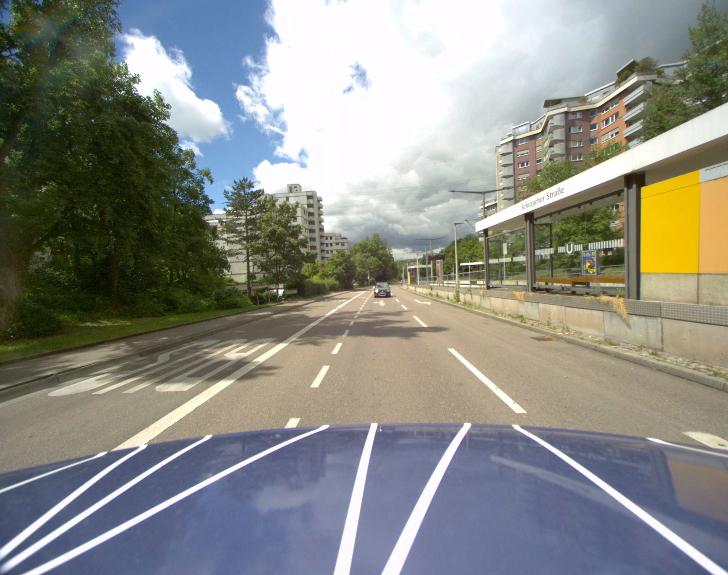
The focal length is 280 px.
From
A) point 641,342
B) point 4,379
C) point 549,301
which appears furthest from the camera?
point 549,301

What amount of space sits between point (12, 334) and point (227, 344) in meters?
5.93

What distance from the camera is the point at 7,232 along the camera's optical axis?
8.03m

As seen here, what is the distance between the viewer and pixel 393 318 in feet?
40.0

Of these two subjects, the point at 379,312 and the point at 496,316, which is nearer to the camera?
the point at 496,316

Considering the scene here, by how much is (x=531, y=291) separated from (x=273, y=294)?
22.2 metres

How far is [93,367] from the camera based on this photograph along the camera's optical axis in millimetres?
5934

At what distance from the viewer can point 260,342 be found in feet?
27.4

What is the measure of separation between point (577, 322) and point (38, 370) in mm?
11805

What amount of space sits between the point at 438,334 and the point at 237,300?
622 inches

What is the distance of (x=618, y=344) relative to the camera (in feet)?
17.8

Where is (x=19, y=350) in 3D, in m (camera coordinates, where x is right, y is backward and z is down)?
(-8.72, -7.37, 1.60)

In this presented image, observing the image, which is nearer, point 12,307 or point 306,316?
point 12,307

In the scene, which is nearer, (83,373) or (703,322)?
(703,322)

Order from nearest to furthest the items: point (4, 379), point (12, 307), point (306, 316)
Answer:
point (4, 379) → point (12, 307) → point (306, 316)

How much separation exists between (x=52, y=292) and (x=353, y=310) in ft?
47.6

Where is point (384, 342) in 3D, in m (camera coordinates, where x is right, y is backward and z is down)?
(0.59, -7.71, 1.52)

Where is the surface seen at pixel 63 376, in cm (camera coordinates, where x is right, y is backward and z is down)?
(-555, -535, 164)

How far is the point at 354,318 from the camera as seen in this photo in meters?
12.7

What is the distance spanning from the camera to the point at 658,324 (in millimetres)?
4508

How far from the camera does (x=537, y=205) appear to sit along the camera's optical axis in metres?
7.79

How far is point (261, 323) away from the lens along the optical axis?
41.0ft

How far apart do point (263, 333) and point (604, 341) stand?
968 centimetres
